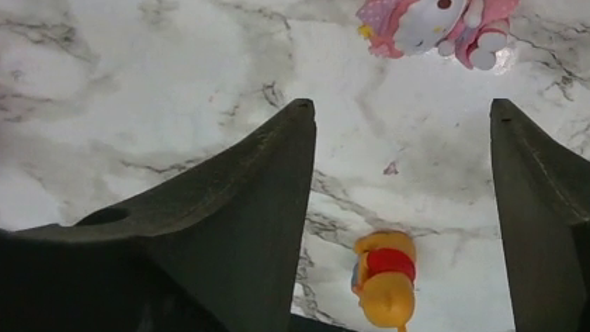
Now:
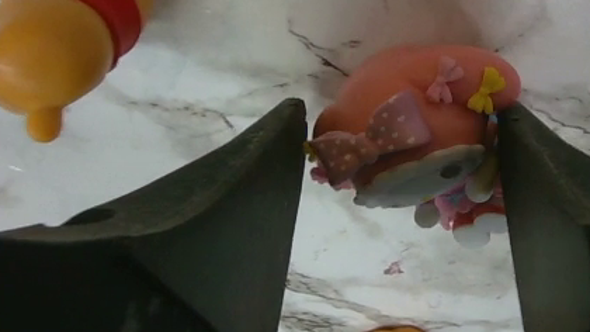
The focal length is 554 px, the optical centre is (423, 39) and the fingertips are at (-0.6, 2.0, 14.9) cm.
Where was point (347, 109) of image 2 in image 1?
out of view
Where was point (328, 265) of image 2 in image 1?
[341, 162]
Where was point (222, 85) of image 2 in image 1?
out of view
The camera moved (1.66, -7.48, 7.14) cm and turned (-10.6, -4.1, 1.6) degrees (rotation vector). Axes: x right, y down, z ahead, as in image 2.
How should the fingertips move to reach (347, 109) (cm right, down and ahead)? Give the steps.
Match in image 1: out of view, so can't triangulate
Depth by eye ≈ 13.3 cm
Right of the camera = (x - centre x) · depth / focal length = (347 - 423) · 13.3 / 554 = -1.8 cm
Down from the camera = (y - centre y) · depth / focal length = (109 - 39) · 13.3 / 554 = 1.7 cm
From the fingertips = (right, down, depth) - fingertips = (-1.8, 1.7, 13.3) - (-0.6, 2.0, 14.9) = (-1.2, -0.3, -1.6) cm
If I closed now, would that point be between the fingertips? maybe
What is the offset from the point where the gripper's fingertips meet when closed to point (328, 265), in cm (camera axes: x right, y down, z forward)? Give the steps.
Match in image 1: (341, 162)
Lens distortion: small
Corrected for the turn = (341, 162) rotated by (10.6, 4.1, -1.6) degrees = (385, 59)
Parallax in y = 59 - 265 = -206 px
Pixels from centre = 59 - 39 = 20 px
Depth = (focal length · move down - pixels from centre · move ahead) / parallax = (554 · (-7.48) - 20 · 7.14) / (-206) = (-4143.92 - 142.8) / (-206) = -4286.72 / (-206) = 20.8 cm
Right of the camera = (x - centre x) · depth / focal length = (328 - 423) · 20.8 / 554 = -3.6 cm
Down from the camera = (y - centre y) · depth / focal length = (265 - 39) · 20.8 / 554 = 8.5 cm
From the fingertips = (right, down, depth) - fingertips = (-3.6, 8.5, 20.8) - (-0.6, 2.0, 14.9) = (-3.0, 6.5, 5.9) cm
If I closed now, would that point be between the fingertips? no
